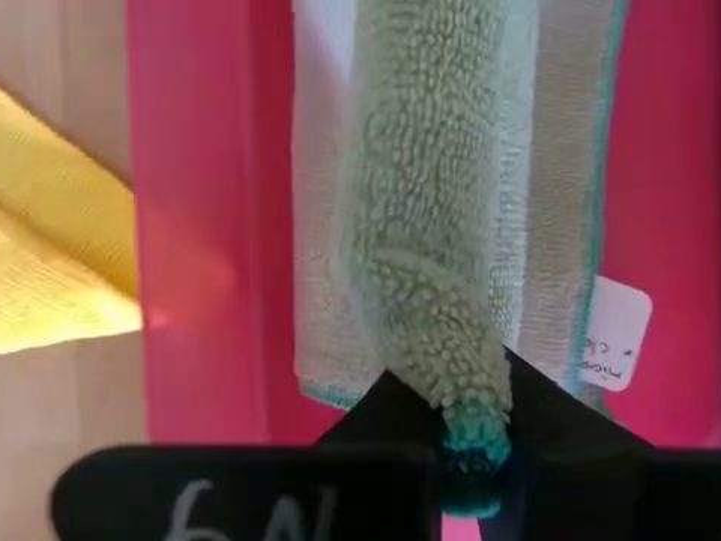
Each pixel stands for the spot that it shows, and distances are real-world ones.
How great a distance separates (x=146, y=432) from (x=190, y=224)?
77 mm

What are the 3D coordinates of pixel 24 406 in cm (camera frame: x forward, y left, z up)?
(18.4, 12.0, -4.9)

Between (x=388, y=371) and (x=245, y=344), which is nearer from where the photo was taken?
(x=388, y=371)

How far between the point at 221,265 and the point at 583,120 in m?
0.14

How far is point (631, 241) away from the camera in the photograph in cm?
16.6

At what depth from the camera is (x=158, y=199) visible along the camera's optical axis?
177 millimetres

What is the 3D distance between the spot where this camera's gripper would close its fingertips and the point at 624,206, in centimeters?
10.2

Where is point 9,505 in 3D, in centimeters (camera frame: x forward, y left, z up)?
(18.6, 12.6, -8.5)

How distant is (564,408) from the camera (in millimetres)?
67

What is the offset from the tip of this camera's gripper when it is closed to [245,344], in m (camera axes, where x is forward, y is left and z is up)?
(0.068, 0.057, -0.009)

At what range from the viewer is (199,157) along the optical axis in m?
0.18

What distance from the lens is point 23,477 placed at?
185mm

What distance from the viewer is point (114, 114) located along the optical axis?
177 mm

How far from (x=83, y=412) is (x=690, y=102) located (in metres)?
0.24

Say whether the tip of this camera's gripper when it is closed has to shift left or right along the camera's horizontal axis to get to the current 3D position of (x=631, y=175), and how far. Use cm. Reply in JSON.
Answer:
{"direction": "right", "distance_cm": 7.7}

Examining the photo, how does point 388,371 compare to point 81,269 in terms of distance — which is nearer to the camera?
point 388,371

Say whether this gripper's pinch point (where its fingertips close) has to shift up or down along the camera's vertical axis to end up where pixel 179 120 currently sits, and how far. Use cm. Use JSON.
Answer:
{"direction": "up", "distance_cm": 7.0}

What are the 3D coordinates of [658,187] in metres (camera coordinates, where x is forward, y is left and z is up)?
(0.164, -0.103, 0.029)

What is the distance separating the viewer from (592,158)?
0.543 feet

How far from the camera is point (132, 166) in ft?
0.58

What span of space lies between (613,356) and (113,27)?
0.21 m

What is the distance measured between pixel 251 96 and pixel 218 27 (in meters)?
0.03

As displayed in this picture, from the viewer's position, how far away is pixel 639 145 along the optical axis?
0.17 metres

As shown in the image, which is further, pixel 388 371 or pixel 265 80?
pixel 265 80
